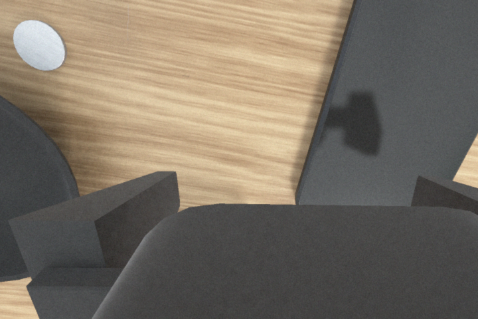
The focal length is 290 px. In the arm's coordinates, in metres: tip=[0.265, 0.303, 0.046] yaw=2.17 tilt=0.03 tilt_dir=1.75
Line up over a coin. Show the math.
Coin: at (40, 45)
Going straight down, the gripper lands at: (290, 156)
Offset right in the picture: about -0.102 m
Offset up in the picture: about 0.048 m
Picture right, in the arm's axes = (cos(yaw), sin(yaw)) = (cos(2.17), sin(2.17)) = (-0.564, 0.826)
Picture up, in the arm's axes = (-sin(yaw), cos(yaw)) = (-0.826, -0.564)
Move = offset right * picture right + offset up * picture up = -0.102 * (-0.564, 0.826) + 0.048 * (-0.826, -0.564) = (0.018, -0.111) m
Target = tip + move = (0.265, 0.303) + (0.018, -0.111) = (0.283, 0.192) m
Length of the move = sqrt(0.018^2 + (-0.111)^2) = 0.112 m
Already lined up (within 0.02 m)? 0.112 >= 0.02, so no
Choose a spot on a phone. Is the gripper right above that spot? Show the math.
Phone: at (409, 95)
Going straight down, the gripper lands at: (290, 156)
Offset right in the picture: about 0.049 m
Offset up in the picture: about 0.032 m
Picture right, in the arm's axes = (cos(yaw), sin(yaw)) = (cos(2.17), sin(2.17)) = (-0.564, 0.826)
Picture up, in the arm's axes = (-sin(yaw), cos(yaw)) = (-0.826, -0.564)
Move = offset right * picture right + offset up * picture up = 0.049 * (-0.564, 0.826) + 0.032 * (-0.826, -0.564) = (-0.054, 0.022) m
Target = tip + move = (0.265, 0.303) + (-0.054, 0.022) = (0.211, 0.325) m
Length of the move = sqrt((-0.054)^2 + 0.022^2) = 0.058 m
Lined up (within 0.02 m)? 0.058 >= 0.02, so no
